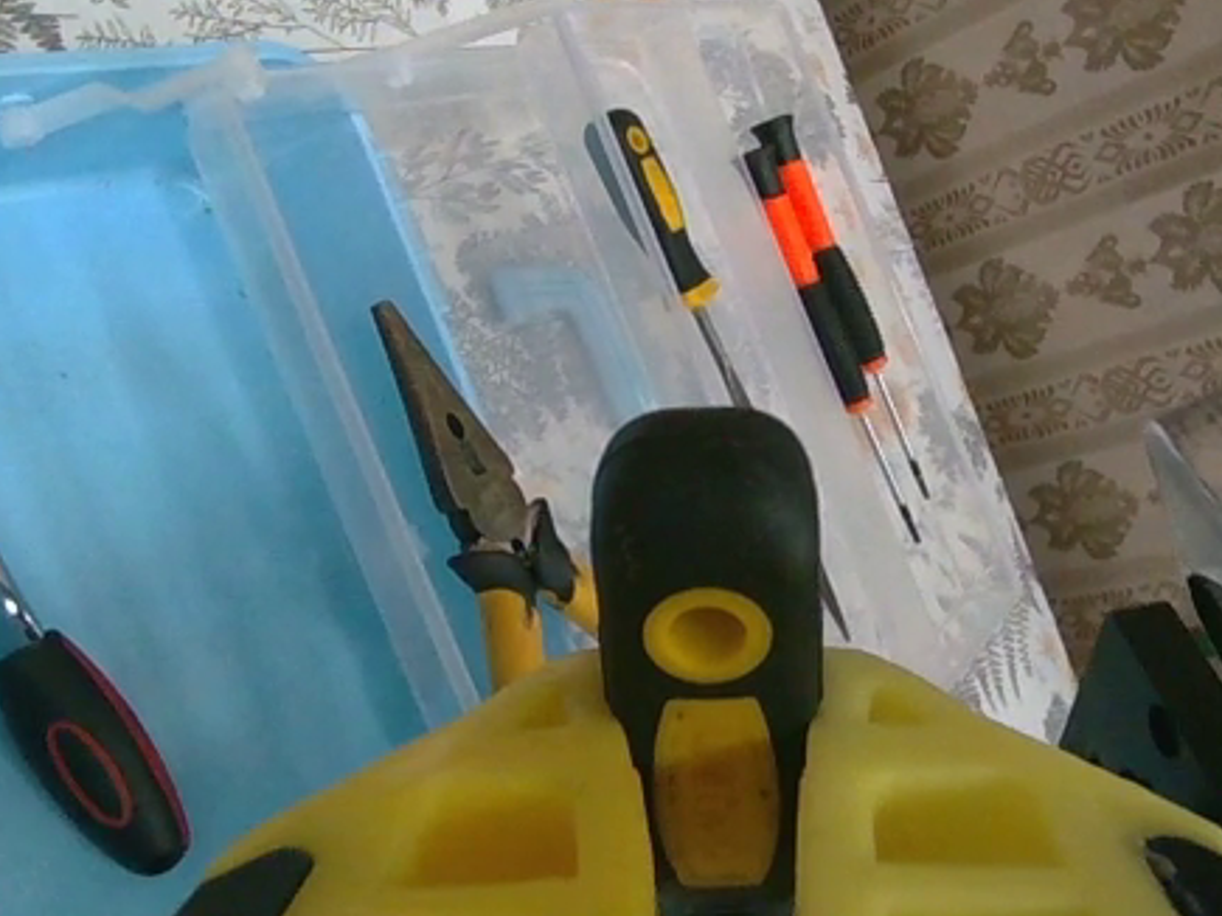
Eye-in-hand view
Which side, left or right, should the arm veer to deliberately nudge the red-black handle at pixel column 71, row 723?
Left
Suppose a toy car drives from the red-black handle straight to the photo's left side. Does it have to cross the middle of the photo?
No
